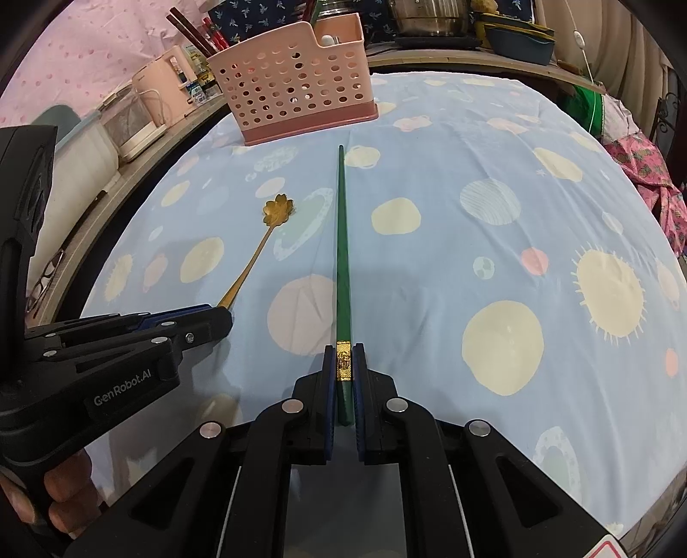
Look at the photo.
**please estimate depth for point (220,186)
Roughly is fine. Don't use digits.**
Twenty-six centimetres.

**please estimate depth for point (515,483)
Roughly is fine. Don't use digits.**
Four centimetres.

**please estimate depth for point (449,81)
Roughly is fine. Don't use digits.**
Thirty-four centimetres.

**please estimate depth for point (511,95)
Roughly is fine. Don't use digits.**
Twenty-eight centimetres.

